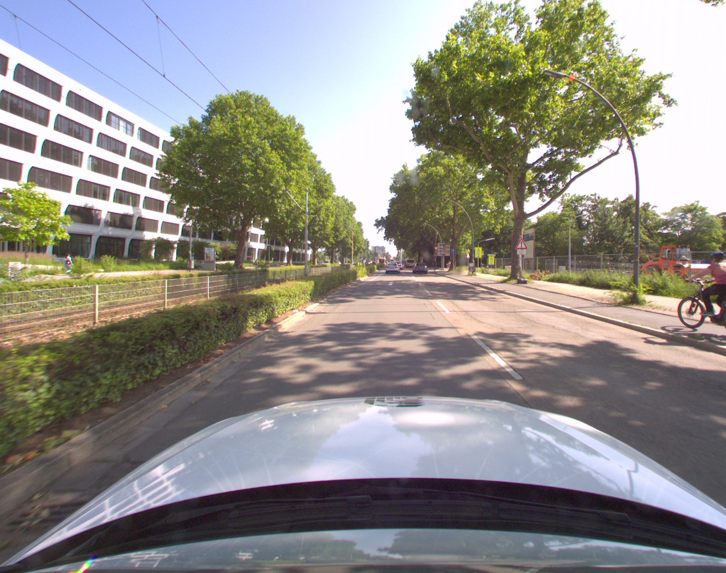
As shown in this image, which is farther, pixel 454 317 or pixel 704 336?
pixel 454 317

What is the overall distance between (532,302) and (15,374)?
13.9 metres

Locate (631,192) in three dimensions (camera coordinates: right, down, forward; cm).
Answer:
(3867, -1330, 4777)

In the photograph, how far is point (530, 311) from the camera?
428 inches

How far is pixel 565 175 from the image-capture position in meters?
22.8

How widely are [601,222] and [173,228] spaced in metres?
69.7

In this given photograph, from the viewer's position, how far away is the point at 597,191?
48671 mm

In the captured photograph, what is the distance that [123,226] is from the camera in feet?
183

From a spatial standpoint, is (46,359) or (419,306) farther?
(419,306)

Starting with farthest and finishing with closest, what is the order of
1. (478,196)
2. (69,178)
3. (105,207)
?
(105,207)
(69,178)
(478,196)

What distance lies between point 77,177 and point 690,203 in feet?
274

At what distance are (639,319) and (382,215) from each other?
69517 millimetres

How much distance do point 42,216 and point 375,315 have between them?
3703 cm

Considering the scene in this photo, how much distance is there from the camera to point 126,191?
183ft

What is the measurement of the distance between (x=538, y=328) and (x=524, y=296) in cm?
852

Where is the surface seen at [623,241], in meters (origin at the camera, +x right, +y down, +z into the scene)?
(34.52, -5.84, 44.37)

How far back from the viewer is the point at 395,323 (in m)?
8.49

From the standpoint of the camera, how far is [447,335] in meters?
7.09

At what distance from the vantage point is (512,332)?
296 inches

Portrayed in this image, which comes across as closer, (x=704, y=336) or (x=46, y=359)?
(x=46, y=359)

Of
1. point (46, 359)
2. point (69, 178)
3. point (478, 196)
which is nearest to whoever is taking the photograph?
point (46, 359)

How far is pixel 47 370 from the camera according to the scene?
326 cm

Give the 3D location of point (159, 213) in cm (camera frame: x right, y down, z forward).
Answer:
(-3446, -1250, 6315)
